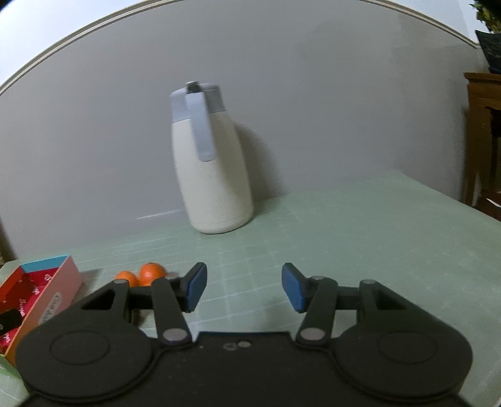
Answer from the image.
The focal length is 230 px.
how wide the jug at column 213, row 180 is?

I'd estimate 121 millimeters.

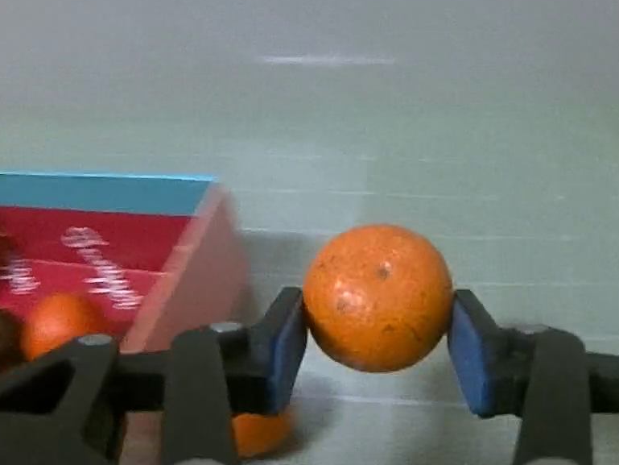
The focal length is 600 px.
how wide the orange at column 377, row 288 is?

I'd estimate 33 millimeters.

